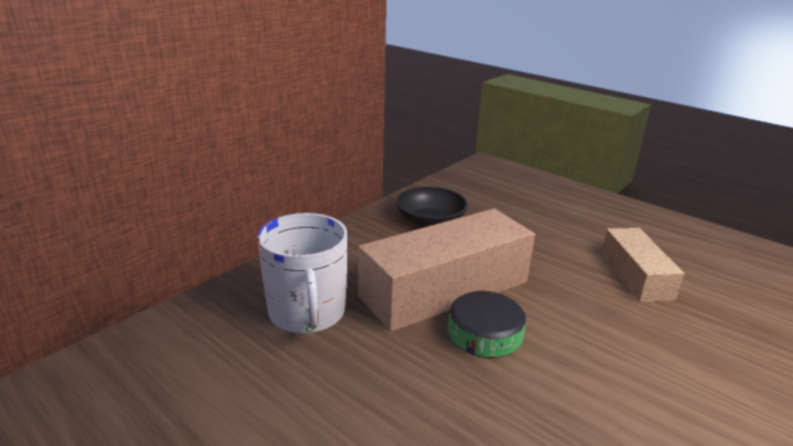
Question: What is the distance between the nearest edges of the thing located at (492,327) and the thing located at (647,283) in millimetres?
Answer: 175 mm

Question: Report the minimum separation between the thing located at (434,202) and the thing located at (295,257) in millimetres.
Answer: 187 mm

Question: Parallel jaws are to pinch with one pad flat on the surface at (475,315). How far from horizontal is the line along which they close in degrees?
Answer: 90 degrees

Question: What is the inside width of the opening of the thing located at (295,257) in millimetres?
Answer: 93 mm

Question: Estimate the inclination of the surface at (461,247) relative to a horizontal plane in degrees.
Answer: 0 degrees

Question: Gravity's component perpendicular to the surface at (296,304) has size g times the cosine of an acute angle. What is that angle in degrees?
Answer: 87 degrees

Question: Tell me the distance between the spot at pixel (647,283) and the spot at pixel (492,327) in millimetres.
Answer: 232 mm

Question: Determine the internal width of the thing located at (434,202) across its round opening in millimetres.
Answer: 104 mm

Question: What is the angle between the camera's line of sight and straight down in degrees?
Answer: 62 degrees

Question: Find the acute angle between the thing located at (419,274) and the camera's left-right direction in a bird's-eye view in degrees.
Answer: 31 degrees

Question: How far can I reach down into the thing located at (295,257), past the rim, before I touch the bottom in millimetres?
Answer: 101 mm

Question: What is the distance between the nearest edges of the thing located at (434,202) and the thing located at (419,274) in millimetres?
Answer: 73 mm

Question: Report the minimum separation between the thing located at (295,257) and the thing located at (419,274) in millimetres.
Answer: 17 mm

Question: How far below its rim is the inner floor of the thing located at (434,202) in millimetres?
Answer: 28 mm

